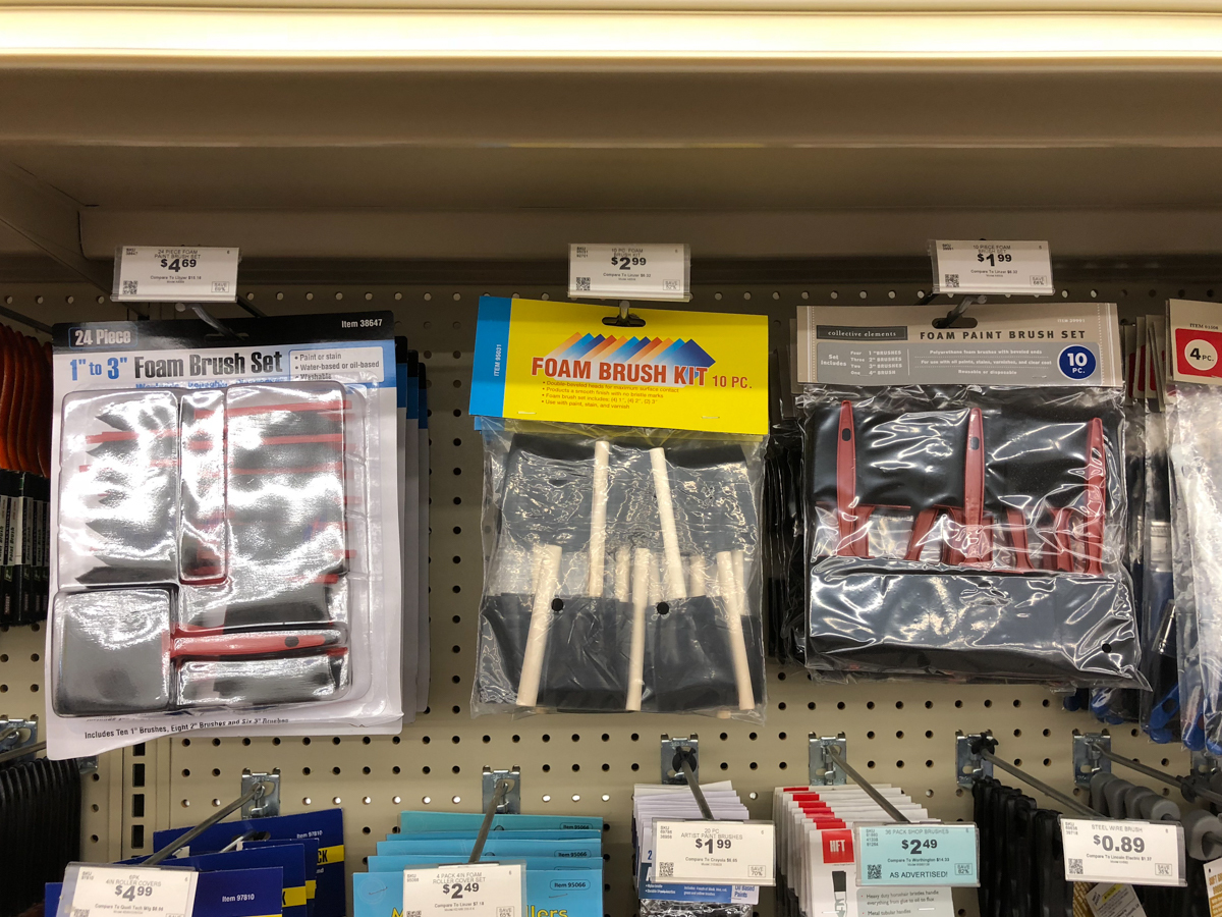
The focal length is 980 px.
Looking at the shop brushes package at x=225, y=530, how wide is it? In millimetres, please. ~208 mm.
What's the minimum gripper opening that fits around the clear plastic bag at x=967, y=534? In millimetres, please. ~205 mm.
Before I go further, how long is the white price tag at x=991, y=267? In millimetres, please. ~70 mm.
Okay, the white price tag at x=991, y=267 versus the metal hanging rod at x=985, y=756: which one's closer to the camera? The white price tag.
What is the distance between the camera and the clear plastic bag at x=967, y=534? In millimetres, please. ~588 mm.
